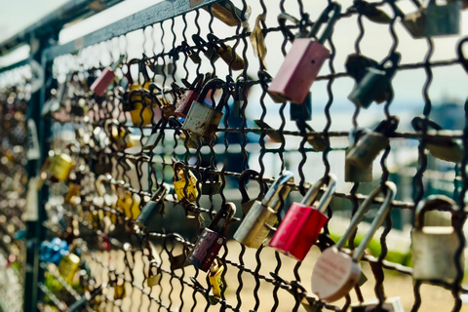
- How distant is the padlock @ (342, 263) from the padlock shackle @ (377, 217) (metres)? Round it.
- ~0.04 m
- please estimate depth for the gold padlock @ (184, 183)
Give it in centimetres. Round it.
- ~70 cm
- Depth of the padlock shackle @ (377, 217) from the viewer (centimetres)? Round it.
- ~47 cm
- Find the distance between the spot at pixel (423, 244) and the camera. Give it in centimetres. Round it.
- ~43 cm
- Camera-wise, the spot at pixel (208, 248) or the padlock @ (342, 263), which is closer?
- the padlock @ (342, 263)
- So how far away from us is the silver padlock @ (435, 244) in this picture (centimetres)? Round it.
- ~43 cm
